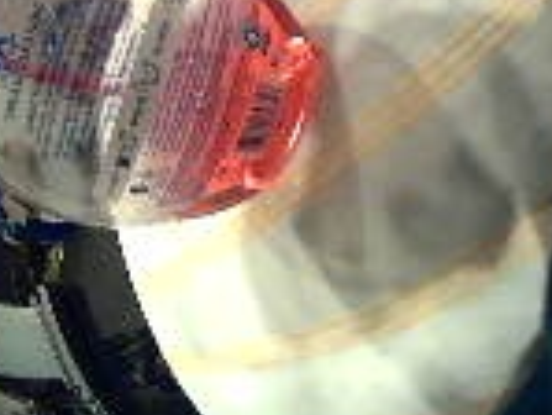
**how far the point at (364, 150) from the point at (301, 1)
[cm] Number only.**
8.0

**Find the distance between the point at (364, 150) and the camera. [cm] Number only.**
10.3

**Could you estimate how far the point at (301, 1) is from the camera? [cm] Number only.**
10.8

